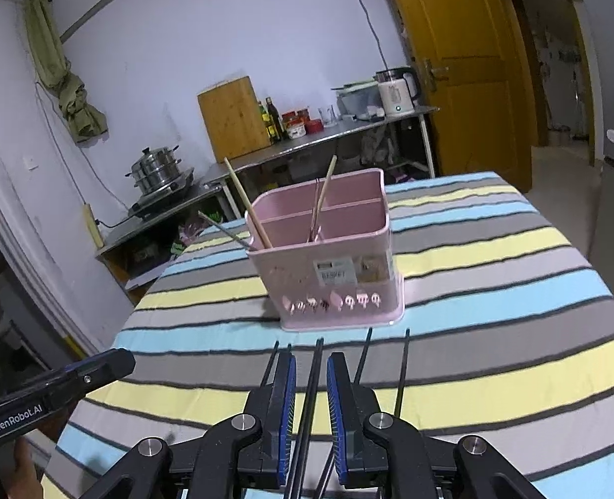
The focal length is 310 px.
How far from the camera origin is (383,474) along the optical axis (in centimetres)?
5.8

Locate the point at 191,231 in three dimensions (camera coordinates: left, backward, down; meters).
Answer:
(0.550, -1.387, -0.093)

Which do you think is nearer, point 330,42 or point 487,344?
point 487,344

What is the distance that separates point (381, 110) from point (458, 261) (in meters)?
1.278

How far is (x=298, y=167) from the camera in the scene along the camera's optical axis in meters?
1.664

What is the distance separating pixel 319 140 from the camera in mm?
1304

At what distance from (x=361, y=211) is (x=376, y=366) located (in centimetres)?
15.2

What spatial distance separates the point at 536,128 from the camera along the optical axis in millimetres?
2331

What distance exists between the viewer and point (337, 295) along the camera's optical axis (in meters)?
0.308

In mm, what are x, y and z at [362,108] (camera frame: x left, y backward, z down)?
(-294, -1496, -763)

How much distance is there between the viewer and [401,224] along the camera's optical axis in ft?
1.523

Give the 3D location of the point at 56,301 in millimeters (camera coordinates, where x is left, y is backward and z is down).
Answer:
(1069, -958, 180)

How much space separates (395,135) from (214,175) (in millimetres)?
1075

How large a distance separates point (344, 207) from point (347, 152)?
1531 mm

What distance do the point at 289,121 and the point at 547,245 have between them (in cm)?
152.8

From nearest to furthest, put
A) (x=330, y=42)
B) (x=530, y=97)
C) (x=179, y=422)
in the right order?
(x=179, y=422), (x=330, y=42), (x=530, y=97)

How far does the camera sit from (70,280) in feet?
3.453

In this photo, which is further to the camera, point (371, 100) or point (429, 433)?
point (371, 100)

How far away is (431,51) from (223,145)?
125.5cm

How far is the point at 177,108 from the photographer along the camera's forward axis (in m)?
1.503

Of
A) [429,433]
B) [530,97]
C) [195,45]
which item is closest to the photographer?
[429,433]

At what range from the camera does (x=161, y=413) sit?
0.292 metres
